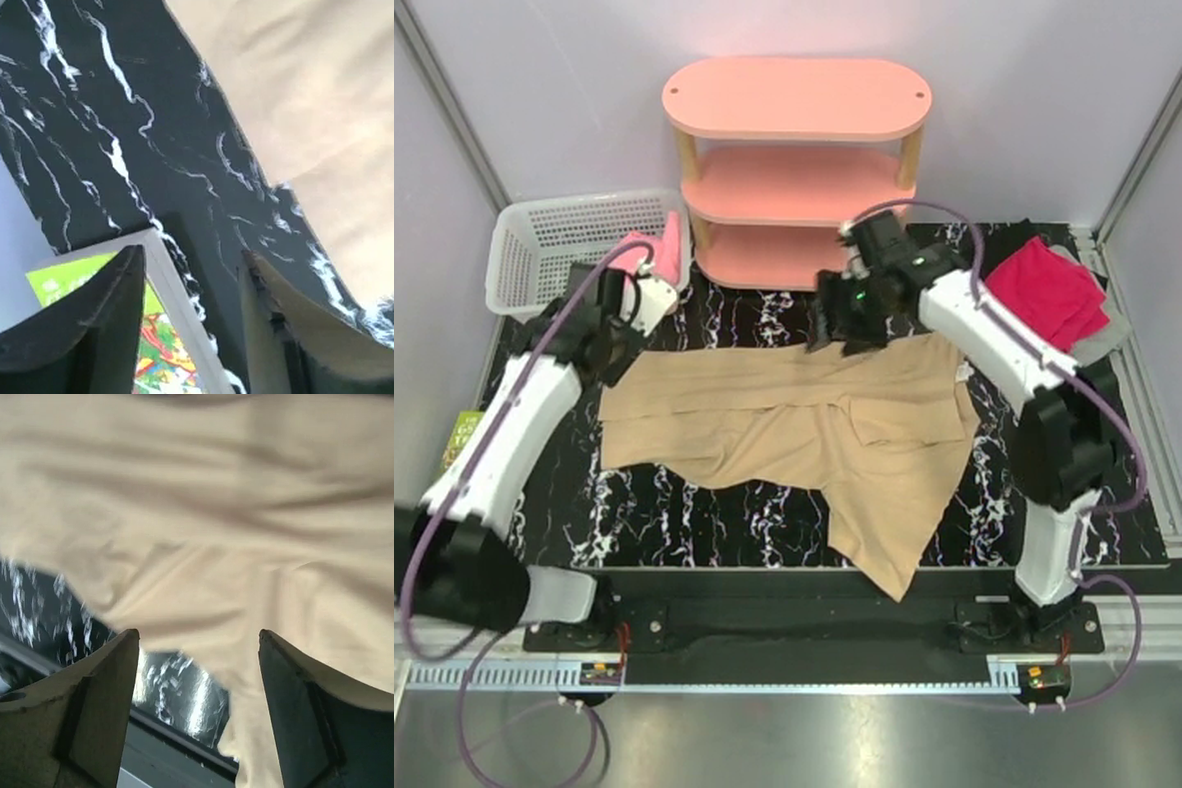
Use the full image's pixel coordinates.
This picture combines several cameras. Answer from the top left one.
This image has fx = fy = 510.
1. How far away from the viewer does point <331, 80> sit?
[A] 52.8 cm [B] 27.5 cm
B
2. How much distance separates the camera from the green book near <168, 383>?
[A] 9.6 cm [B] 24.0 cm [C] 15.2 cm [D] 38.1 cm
D
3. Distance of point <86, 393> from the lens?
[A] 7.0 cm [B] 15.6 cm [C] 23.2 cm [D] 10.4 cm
A
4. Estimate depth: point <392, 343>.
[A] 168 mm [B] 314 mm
B
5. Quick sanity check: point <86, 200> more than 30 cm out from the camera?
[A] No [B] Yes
B
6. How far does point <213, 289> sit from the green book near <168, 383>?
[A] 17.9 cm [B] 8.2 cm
B
